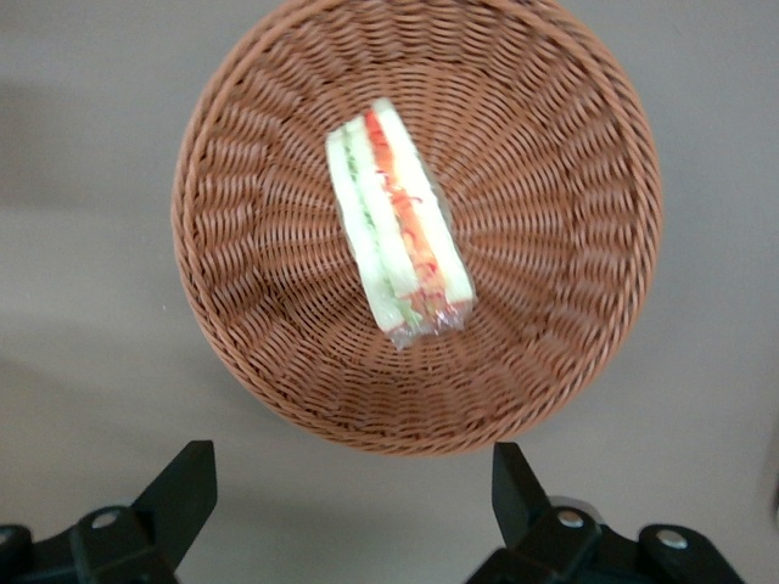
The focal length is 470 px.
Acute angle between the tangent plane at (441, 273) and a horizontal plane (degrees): 33 deg
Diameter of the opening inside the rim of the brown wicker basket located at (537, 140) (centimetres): 27.3 cm
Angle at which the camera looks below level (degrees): 79 deg
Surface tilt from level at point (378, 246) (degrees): 48 deg
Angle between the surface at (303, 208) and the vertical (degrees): 79 deg
